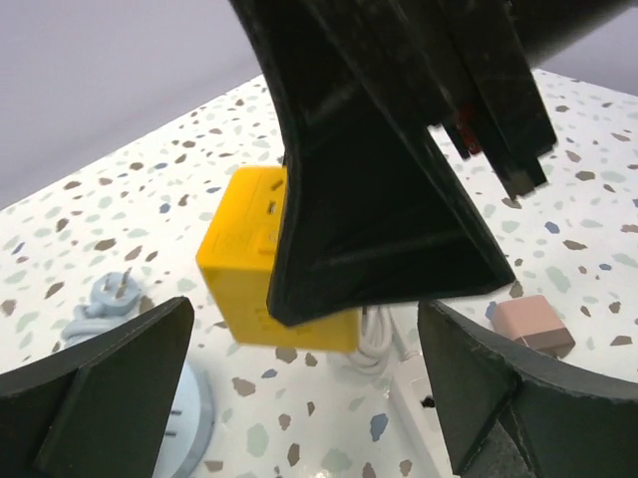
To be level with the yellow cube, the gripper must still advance 0.008 metres.
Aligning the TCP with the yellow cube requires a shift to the left.
